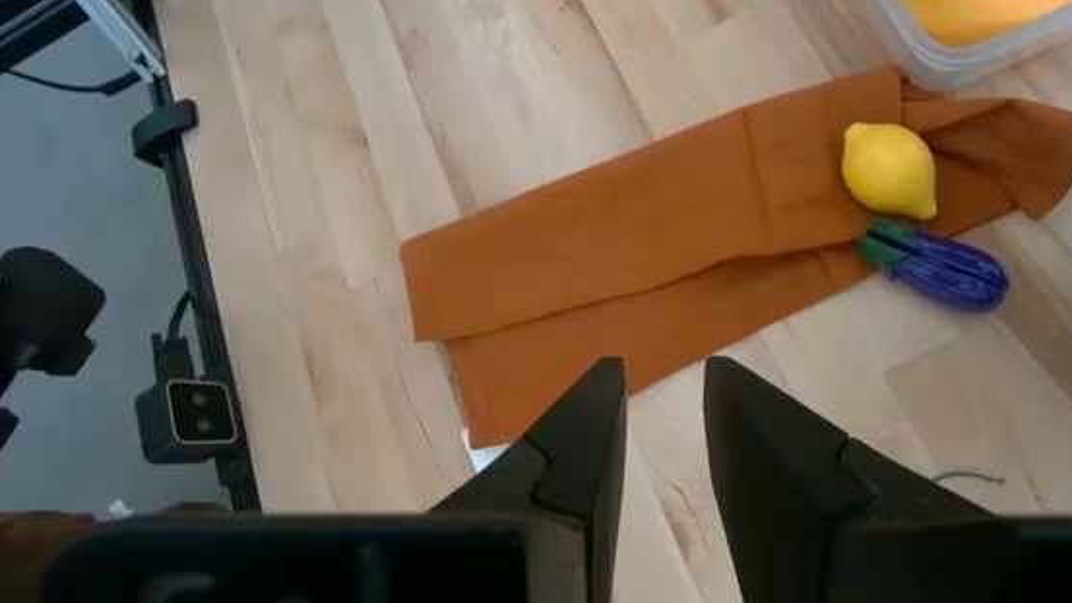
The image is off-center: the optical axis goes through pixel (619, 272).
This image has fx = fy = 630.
- What is the position of the lemon expressed in the camera frame? Axes: x right, y down, z forward. Answer in mm.
= [144, -64, 329]
